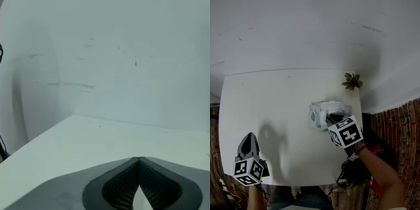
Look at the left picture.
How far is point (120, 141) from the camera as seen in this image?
29.3 cm

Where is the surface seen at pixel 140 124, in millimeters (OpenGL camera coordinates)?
(148, -85, -396)

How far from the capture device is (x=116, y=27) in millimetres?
344

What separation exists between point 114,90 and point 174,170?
36.2cm

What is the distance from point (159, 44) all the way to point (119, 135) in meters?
0.376

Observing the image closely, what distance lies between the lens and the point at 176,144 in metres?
0.257

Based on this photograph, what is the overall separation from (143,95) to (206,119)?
33.2 cm

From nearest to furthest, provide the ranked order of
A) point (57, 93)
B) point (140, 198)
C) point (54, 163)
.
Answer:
point (140, 198), point (54, 163), point (57, 93)

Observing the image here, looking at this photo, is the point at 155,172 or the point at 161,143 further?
the point at 161,143

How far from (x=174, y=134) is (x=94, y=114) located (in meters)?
0.354

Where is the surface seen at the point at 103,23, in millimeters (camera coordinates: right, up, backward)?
(-28, 335, -355)

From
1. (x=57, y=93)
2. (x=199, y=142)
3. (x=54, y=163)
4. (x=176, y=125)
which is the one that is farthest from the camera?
(x=57, y=93)

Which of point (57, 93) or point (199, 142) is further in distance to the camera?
point (57, 93)

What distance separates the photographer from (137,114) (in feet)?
1.283

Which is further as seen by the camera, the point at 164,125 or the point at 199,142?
the point at 164,125

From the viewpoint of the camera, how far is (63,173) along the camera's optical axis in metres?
0.183

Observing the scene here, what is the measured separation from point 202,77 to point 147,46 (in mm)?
266

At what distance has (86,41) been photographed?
391mm

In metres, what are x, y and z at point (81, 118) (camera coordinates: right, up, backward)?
(-0.106, -0.058, -0.439)

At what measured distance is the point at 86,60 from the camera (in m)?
0.408

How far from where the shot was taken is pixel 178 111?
0.333 meters

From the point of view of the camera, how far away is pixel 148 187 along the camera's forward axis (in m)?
0.071

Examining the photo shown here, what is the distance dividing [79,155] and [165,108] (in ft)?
1.155
